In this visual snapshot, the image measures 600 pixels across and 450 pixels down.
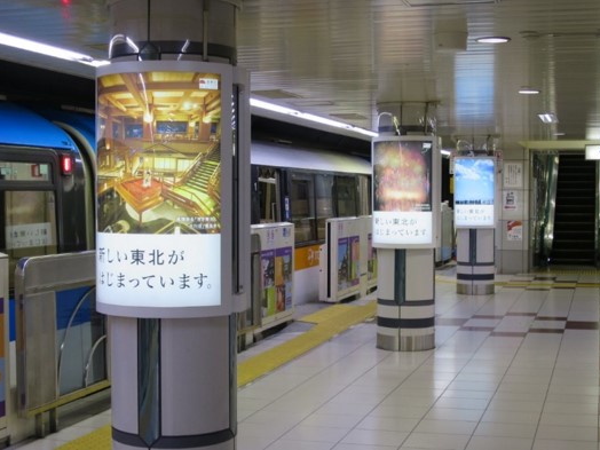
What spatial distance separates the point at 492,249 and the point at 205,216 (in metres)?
12.1

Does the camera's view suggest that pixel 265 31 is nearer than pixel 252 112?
Yes

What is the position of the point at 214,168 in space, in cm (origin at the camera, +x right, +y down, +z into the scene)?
(-44, -29, 464)

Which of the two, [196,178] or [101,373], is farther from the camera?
[101,373]

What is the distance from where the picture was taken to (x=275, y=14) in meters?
5.76

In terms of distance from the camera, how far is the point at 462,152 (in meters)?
16.3

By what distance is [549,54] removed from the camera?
7.48 metres

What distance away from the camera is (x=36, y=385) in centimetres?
628

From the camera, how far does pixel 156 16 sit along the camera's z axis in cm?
467

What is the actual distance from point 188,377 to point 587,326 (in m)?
8.41

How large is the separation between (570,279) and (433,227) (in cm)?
970

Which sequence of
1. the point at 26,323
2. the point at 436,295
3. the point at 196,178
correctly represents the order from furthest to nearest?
1. the point at 436,295
2. the point at 26,323
3. the point at 196,178

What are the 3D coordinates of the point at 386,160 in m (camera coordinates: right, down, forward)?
(0.96, -0.71, 10.03)

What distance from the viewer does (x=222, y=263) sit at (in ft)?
15.2

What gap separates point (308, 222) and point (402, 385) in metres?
8.21

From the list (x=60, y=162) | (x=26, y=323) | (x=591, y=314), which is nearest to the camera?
(x=26, y=323)

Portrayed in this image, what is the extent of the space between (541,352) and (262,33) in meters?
5.33

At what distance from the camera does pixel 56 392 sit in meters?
6.51

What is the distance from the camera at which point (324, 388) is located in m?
8.08

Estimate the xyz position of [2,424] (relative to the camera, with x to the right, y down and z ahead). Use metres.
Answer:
(-1.95, 1.31, 5.97)

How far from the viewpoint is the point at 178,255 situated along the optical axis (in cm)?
458

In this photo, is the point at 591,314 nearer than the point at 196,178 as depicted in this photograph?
No

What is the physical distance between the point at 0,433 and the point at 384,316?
5.18 metres
